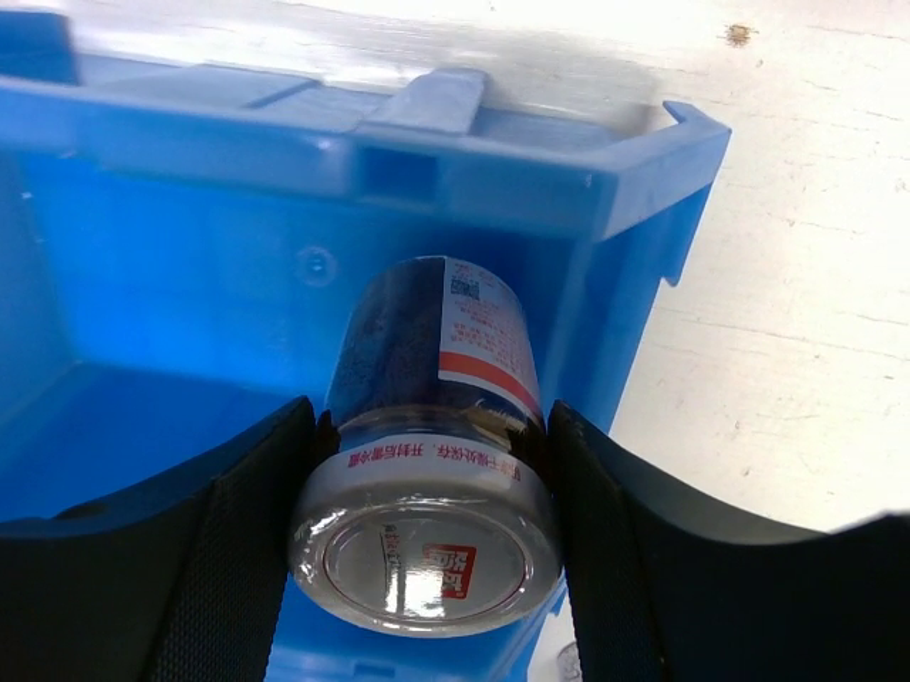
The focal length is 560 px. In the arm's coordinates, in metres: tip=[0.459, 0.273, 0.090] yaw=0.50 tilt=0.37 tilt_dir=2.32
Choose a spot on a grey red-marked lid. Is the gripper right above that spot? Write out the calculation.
Grey red-marked lid: at (424, 532)
Going straight down, the gripper lands at: (431, 411)
Error right in the picture ≈ 0.005 m
Error up in the picture ≈ 0.007 m (as if seen from straight overhead; perspective puts the point's pixel below the landing spot)
Picture right, in the arm's axes = (cos(yaw), sin(yaw)) = (cos(0.50), sin(0.50)) = (0.878, 0.479)
Picture up, in the arm's axes = (-sin(yaw), cos(yaw)) = (-0.479, 0.878)
Move = error right × picture right + error up × picture up = 0.005 × (0.878, 0.479) + 0.007 × (-0.479, 0.878) = (0.001, 0.009) m
New position = tip + move = (0.459, 0.273) + (0.001, 0.009) = (0.460, 0.282) m
Length of the move = √(0.001² + 0.009²) = 0.009 m
Lined up (within 0.02 m)? 0.009 < 0.02, so yes
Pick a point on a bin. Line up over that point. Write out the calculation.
Bin: at (201, 216)
Going straight down, the gripper lands at: (431, 411)
Error right in the picture ≈ -0.096 m
Error up in the picture ≈ 0.029 m
Picture right, in the arm's axes = (cos(yaw), sin(yaw)) = (cos(0.50), sin(0.50)) = (0.878, 0.479)
Picture up, in the arm's axes = (-sin(yaw), cos(yaw)) = (-0.479, 0.878)
Move = error right × picture right + error up × picture up = -0.096 × (0.878, 0.479) + 0.029 × (-0.479, 0.878) = (-0.098, -0.021) m
New position = tip + move = (0.459, 0.273) + (-0.098, -0.021) = (0.361, 0.252) m
Length of the move = √((-0.098)² + (-0.021)²) = 0.100 m
Lined up before the move (within 0.02 m)? 0.100 ≥ 0.02, so no
